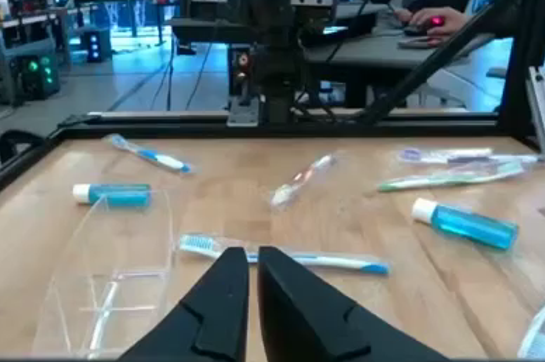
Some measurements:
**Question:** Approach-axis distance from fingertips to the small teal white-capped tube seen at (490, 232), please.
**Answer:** 27.3 cm

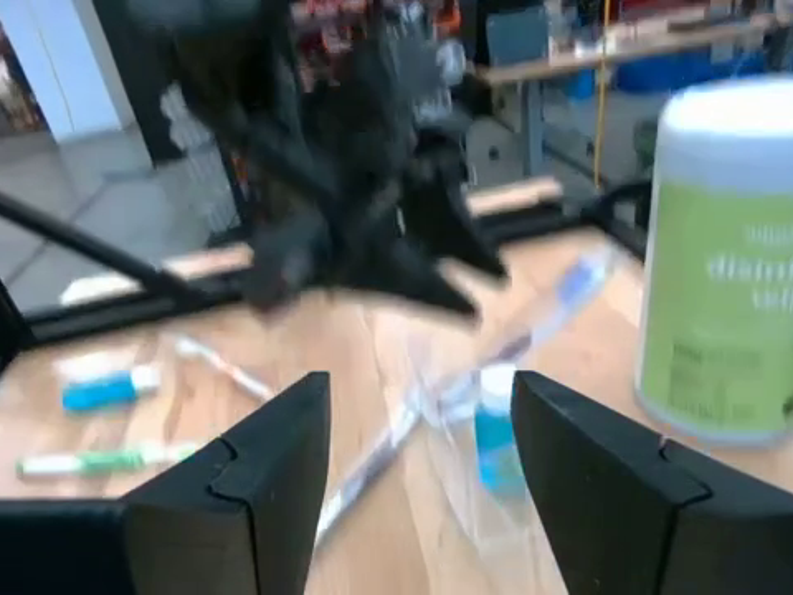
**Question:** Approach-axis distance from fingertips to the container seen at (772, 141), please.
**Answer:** 17.0 cm

